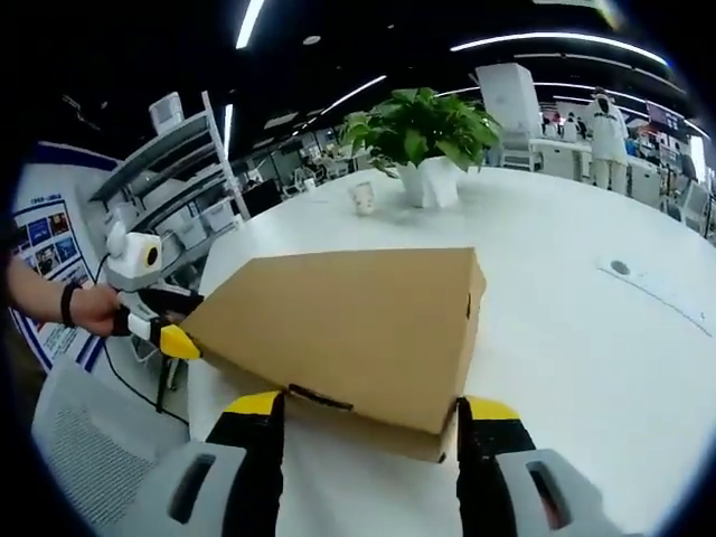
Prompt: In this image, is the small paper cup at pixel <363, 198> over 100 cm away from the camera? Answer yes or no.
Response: no

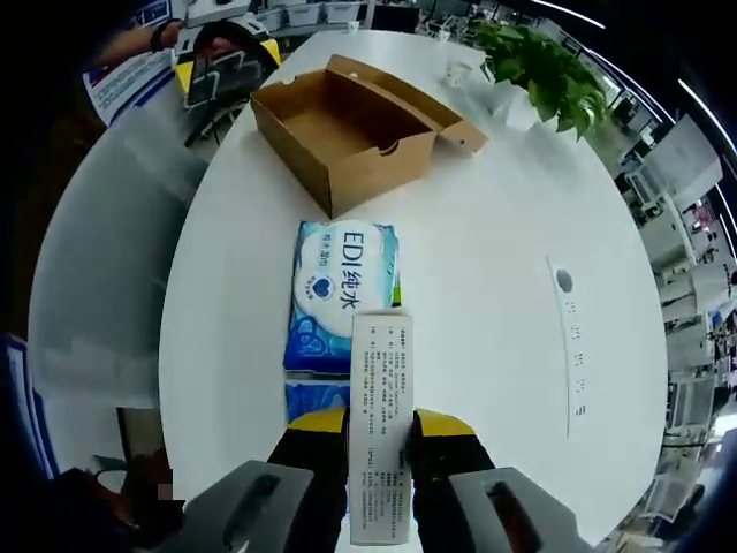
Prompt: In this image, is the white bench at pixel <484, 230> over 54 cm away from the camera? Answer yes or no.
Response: no

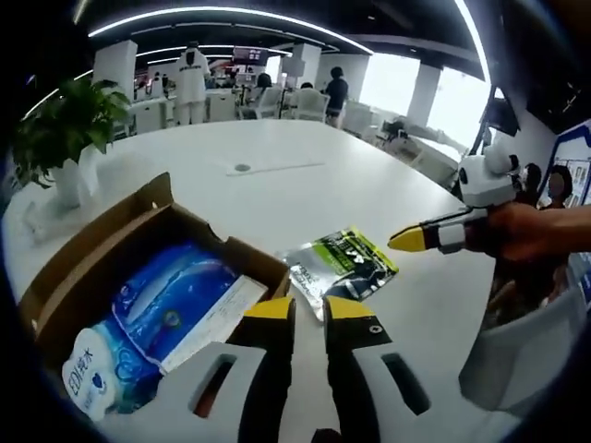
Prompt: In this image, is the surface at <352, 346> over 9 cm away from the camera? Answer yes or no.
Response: no

